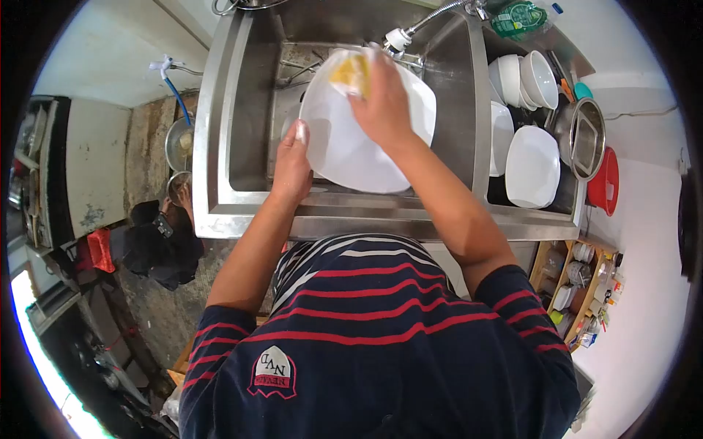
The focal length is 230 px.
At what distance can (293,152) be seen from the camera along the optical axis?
29.6 cm

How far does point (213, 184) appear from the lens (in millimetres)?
357

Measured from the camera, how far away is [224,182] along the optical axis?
0.367 metres

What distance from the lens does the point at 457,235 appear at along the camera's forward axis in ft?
1.017

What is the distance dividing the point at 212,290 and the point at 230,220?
13.4 centimetres

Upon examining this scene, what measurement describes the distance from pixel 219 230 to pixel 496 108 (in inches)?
29.82

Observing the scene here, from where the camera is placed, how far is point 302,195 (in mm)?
354

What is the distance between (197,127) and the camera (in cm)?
31.8

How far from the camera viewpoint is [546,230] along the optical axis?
19.15 inches

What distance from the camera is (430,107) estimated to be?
35.6 cm

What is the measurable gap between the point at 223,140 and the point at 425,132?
381 millimetres

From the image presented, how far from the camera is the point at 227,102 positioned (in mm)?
336

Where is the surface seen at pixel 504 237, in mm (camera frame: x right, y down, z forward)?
(231, 20, 287)

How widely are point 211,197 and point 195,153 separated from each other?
0.092 m

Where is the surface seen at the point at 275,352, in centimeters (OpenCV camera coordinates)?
(-7.0, 11.6, 17.2)

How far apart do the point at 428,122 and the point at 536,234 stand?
45.3 centimetres

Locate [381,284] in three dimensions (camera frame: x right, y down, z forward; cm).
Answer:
(3.3, 7.1, 26.1)
